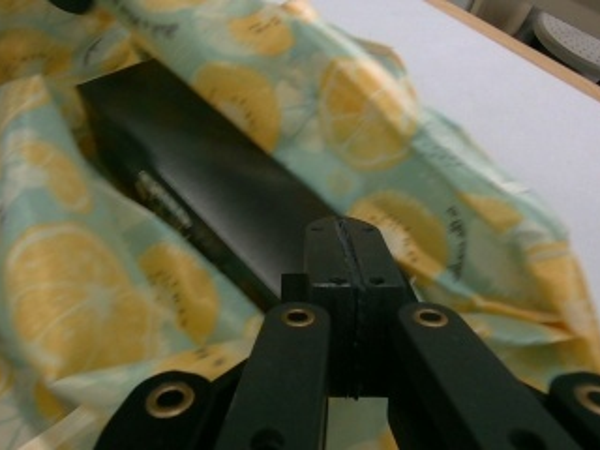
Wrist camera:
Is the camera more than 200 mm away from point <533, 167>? yes
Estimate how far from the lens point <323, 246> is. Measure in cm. About 9.5 cm from the camera.
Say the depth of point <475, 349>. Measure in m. Maybe 0.062 m.
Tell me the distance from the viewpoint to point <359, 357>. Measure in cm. 8.1 cm from the camera.
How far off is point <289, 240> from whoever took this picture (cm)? It's about 15.7 cm away.
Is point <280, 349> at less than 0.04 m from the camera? no
